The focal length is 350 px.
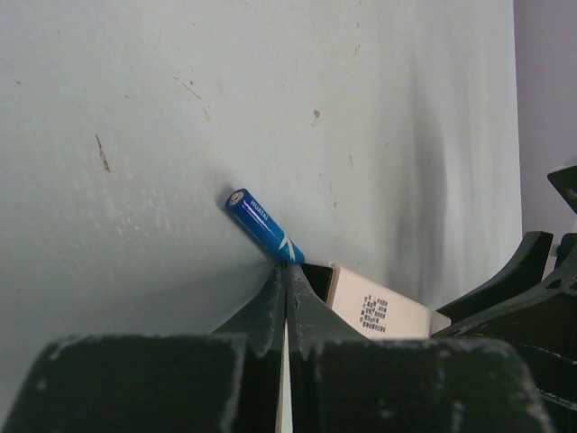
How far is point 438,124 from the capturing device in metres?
0.303

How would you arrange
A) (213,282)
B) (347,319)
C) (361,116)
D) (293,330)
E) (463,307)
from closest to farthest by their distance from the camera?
(293,330) → (213,282) → (347,319) → (361,116) → (463,307)

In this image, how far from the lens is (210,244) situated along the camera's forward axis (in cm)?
13.1

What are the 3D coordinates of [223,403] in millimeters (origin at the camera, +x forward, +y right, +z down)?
(30, -6, 16)

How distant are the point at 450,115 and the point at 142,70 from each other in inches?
11.47

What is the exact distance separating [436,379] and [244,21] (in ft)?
0.492

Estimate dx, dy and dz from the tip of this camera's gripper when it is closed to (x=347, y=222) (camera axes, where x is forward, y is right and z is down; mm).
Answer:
(50, 33, -16)

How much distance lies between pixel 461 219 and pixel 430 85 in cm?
13.8

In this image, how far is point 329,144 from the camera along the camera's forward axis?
0.186m

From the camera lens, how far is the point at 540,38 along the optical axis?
0.554 m

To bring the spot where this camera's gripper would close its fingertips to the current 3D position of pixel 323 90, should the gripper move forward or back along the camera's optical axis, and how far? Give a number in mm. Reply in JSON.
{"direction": "forward", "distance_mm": 33}

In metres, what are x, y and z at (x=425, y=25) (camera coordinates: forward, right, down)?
(0.282, 0.109, -0.157)

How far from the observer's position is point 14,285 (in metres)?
0.088

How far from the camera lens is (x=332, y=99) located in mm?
188

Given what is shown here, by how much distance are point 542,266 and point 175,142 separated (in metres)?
0.272

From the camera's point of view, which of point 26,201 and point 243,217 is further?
point 243,217

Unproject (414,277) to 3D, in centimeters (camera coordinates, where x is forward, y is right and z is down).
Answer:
(26.7, 9.3, 4.4)

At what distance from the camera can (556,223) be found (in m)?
0.590

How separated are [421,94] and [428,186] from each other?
7.3 centimetres

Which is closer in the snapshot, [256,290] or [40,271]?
[40,271]

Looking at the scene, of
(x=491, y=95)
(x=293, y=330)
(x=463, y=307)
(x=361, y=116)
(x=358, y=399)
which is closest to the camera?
(x=358, y=399)

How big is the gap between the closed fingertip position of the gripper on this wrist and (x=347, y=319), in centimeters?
4.0

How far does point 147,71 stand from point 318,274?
104 mm

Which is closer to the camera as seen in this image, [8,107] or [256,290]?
[8,107]

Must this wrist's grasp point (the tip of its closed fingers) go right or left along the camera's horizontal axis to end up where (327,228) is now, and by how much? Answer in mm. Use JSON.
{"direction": "right", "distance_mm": 21}

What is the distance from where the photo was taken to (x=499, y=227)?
1.526 feet

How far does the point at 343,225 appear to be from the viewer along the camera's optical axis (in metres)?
0.196
